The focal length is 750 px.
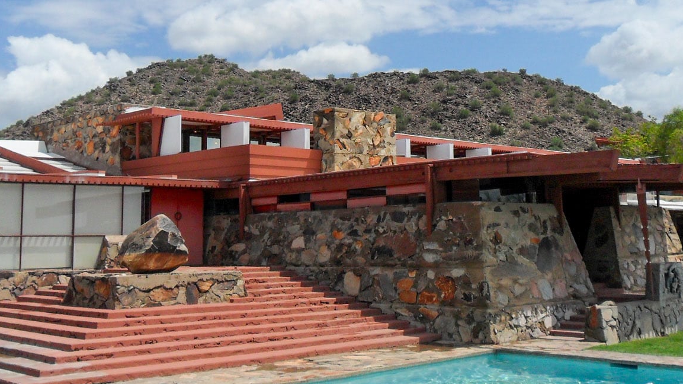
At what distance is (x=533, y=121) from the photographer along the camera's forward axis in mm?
57190

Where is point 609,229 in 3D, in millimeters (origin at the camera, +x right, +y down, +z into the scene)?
(6714, 937, 19219)

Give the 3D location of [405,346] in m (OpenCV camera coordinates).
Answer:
(1.23, 2.97, 14.68)

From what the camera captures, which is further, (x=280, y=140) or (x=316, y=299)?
(x=280, y=140)

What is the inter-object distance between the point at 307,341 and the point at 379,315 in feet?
8.45

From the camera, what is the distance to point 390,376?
1214cm

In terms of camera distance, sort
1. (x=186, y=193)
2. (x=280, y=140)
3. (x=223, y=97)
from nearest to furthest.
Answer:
(x=186, y=193) → (x=280, y=140) → (x=223, y=97)

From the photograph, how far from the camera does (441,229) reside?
618 inches

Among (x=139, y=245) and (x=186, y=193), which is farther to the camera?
(x=186, y=193)

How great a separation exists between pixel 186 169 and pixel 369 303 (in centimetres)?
817

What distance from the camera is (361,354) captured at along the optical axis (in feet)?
45.3

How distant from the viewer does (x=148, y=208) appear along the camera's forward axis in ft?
64.6

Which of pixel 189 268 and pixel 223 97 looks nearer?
pixel 189 268

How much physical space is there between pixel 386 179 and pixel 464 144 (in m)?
13.5

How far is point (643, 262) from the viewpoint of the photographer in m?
19.9

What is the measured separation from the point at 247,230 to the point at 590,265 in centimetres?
884

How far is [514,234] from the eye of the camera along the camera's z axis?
15.8m

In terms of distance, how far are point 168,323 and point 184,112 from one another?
11.0 meters

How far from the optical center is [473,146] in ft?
98.4

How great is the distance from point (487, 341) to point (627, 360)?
9.07 feet

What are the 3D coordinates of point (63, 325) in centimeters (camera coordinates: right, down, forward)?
(-497, 238, 1337)

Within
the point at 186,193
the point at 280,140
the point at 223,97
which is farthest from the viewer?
the point at 223,97

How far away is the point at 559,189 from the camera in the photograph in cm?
1704
